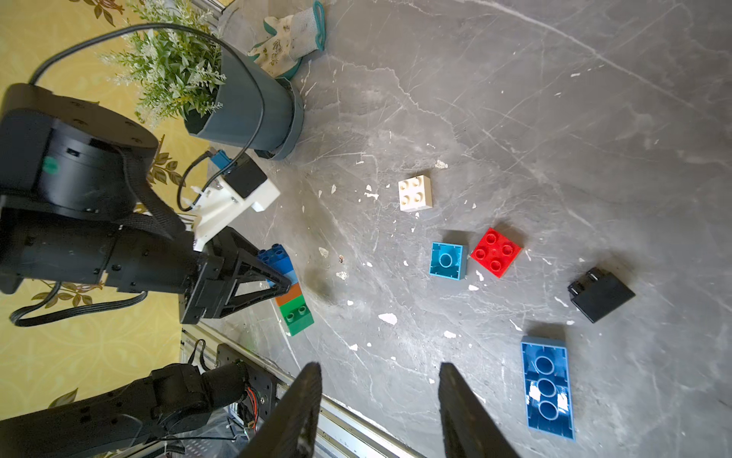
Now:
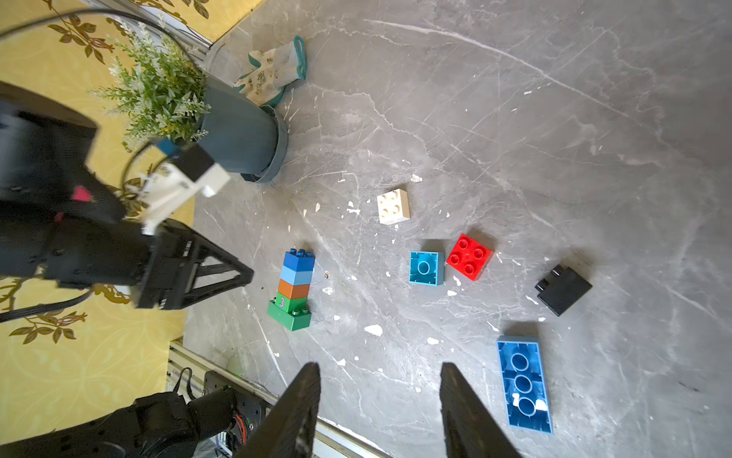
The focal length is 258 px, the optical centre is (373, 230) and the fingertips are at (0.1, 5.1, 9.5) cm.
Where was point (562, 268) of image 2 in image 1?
[602, 272]
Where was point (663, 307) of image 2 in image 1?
[711, 322]
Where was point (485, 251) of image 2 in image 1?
[514, 247]
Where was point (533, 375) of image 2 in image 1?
[558, 379]
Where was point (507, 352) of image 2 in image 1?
[531, 354]
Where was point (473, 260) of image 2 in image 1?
[500, 257]
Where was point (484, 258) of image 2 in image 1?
[513, 255]
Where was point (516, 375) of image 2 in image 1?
[540, 378]
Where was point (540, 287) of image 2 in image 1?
[574, 291]
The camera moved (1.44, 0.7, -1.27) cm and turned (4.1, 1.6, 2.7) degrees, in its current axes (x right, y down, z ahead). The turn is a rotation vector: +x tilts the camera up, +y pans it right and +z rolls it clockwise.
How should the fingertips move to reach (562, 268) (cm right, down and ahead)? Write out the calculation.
Same point in image 1: (602, 272)
Lens distortion: small
With the camera's turn undone = (602, 272) rotated by (-4.1, -1.6, -2.7) degrees = (594, 279)
Parallax in x = 594 - 562 = 32 px
Pixels from centre = 594 - 373 = 221 px
Depth = (focal length * move right - pixels from centre * move ahead) / parallax = (258 * 1.44 - 221 * (-1.27)) / 32 = (371.52 - (-280.67)) / 32 = 652.19 / 32 = 20.4 cm
Right of the camera: about 14.9 cm
Down from the camera: about 2.8 cm
From the fingertips = (right, down, depth) - fingertips = (14.9, 2.8, 20.4) - (0.1, 5.1, 9.5) = (14.8, -2.3, 10.9) cm
If I closed now, would that point be between the fingertips? no
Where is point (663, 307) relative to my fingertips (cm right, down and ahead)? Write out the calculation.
Same point in image 1: (711, 322)
Lens distortion: small
With the camera's turn undone = (711, 322) rotated by (-4.1, -1.6, -2.7) degrees = (705, 324)
Parallax in x = 705 - 663 = 42 px
Pixels from centre = 705 - 373 = 332 px
Depth = (focal length * move right - pixels from centre * move ahead) / parallax = (258 * 1.44 - 332 * (-1.27)) / 42 = (371.52 - (-421.64)) / 42 = 793.16 / 42 = 18.9 cm
Right of the camera: about 21.3 cm
Down from the camera: about 5.3 cm
From the fingertips = (right, down, depth) - fingertips = (21.3, 5.3, 18.9) - (0.1, 5.1, 9.5) = (21.2, 0.2, 9.4) cm
If I closed now, would that point be between the fingertips? no
